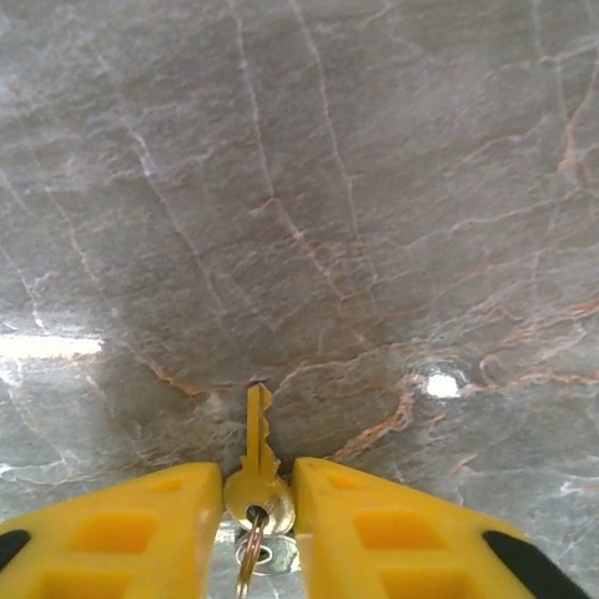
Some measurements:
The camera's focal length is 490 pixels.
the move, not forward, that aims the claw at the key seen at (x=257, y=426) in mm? 0 mm to the right; 15 mm up
